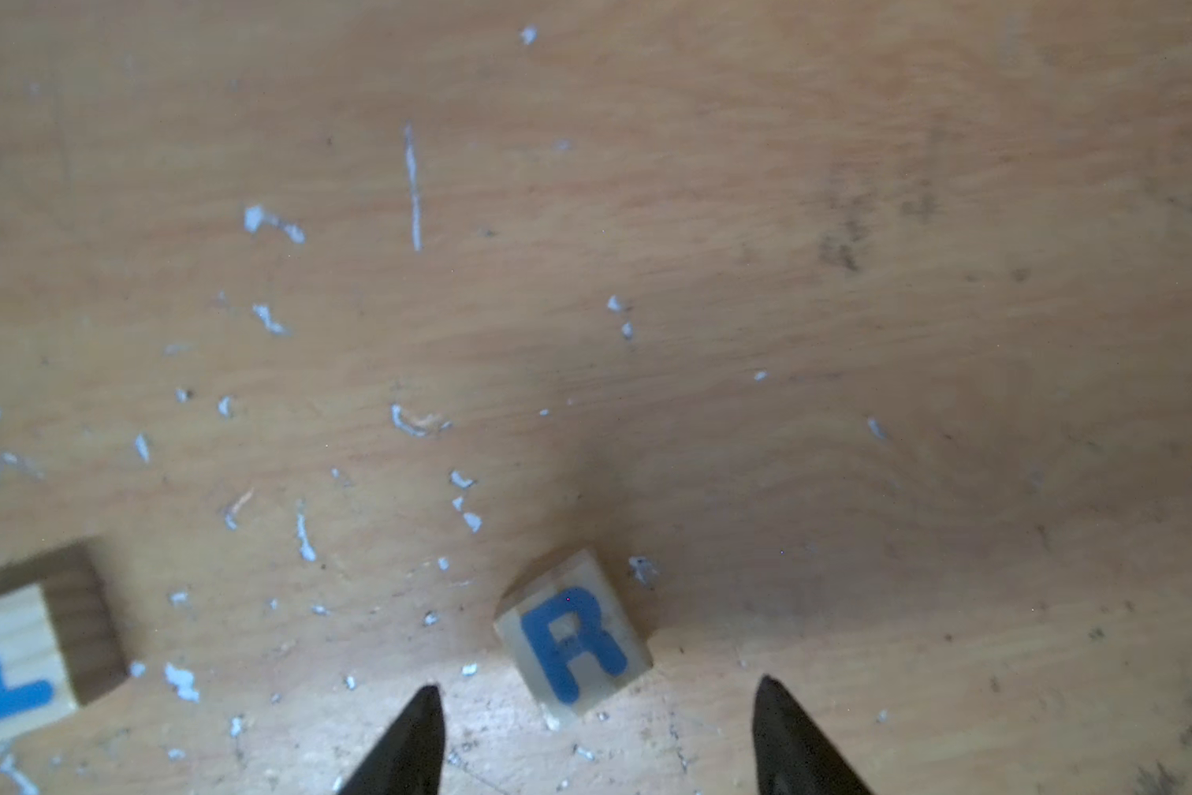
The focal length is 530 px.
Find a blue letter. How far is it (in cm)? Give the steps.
Pixel: (554, 652)
Endpoints: (538, 662), (602, 629)
Size in the image = sqrt((602 - 538)**2 + (662 - 629)**2) = 72 px
Actual size ~ 1.7 cm
Depth = focal length * actual size / size in the image = 530 * 1.7 / 72 = 12.5 cm
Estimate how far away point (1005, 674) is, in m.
0.148
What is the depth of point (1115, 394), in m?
0.152
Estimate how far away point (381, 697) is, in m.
0.138
